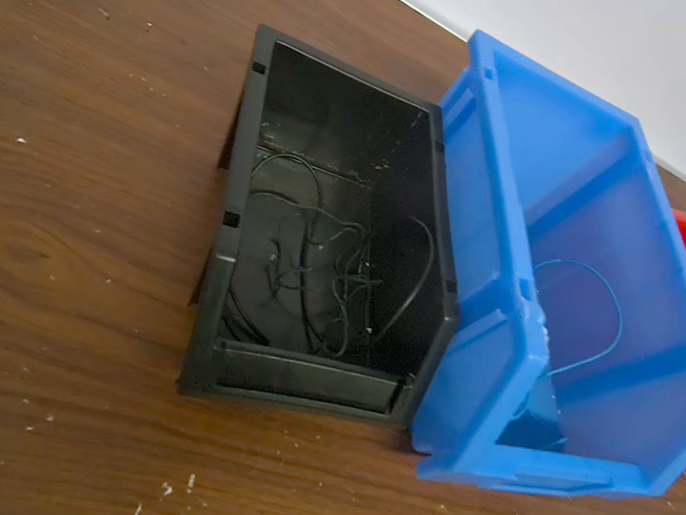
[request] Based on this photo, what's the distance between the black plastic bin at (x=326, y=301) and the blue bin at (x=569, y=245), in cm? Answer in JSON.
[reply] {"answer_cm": 20.5}
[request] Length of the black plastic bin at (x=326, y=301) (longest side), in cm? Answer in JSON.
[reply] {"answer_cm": 18.2}
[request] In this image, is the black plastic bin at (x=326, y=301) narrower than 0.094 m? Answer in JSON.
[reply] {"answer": false}
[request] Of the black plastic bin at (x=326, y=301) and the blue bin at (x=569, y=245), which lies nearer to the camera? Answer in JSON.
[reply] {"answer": "black plastic bin"}
